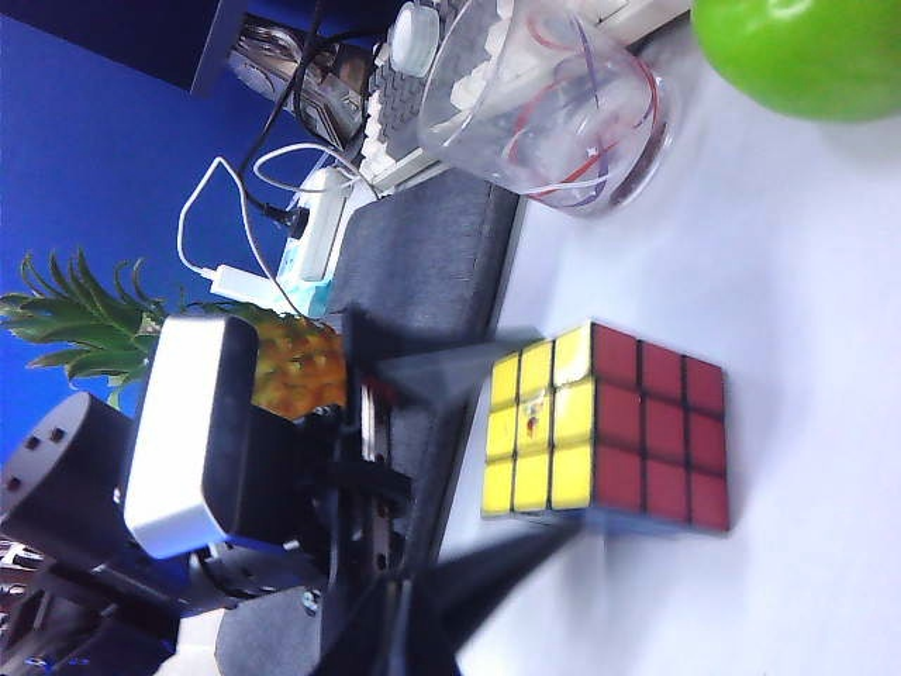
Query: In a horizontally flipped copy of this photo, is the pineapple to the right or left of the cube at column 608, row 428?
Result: right
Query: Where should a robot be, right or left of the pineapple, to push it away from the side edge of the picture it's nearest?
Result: left
